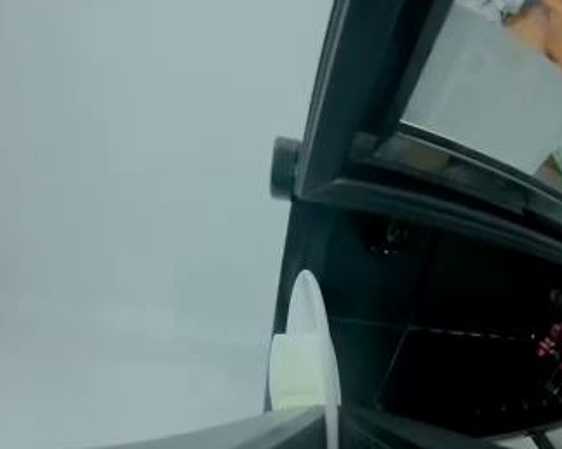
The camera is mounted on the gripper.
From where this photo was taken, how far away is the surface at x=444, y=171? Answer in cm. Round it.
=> It's about 12 centimeters away.
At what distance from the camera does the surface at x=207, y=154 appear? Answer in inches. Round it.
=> Depth: 27 inches.
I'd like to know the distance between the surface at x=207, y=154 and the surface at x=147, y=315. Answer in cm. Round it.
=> Around 54 centimeters, point to point.
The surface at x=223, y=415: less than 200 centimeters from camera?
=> Yes
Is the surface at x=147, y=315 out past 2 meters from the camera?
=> No
